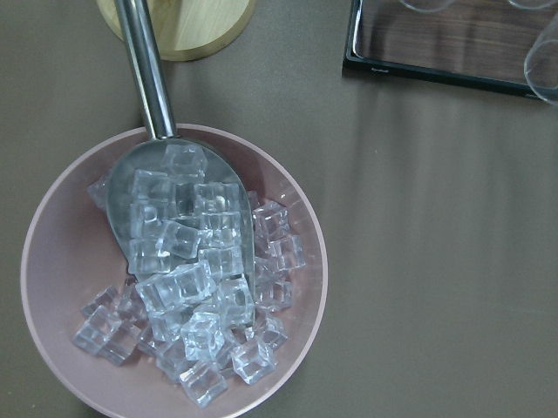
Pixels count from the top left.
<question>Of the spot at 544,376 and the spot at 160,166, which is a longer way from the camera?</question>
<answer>the spot at 544,376</answer>
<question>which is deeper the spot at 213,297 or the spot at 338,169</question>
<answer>the spot at 338,169</answer>
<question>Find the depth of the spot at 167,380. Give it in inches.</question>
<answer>11.9 in</answer>
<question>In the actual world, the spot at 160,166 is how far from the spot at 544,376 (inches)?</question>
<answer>15.0 in</answer>
